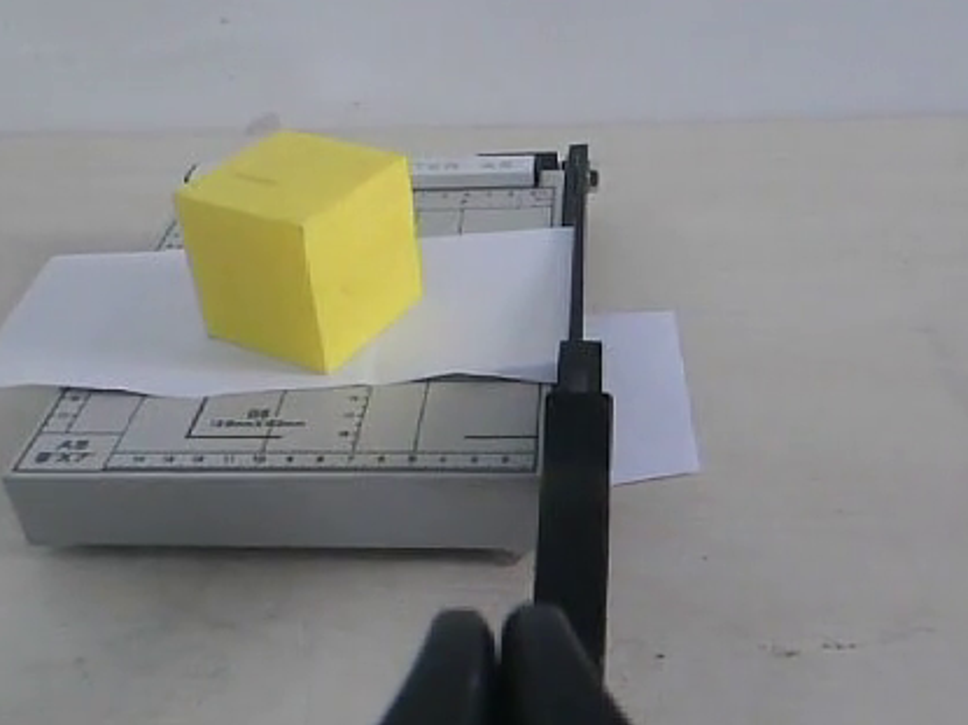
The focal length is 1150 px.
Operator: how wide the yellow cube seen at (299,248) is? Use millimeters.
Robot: 82 millimeters.
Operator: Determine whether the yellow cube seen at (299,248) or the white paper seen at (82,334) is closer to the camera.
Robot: The yellow cube.
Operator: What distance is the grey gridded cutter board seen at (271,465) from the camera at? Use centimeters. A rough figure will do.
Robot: 37 centimeters.
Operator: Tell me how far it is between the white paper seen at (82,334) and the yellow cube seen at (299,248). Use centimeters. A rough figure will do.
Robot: 11 centimeters.
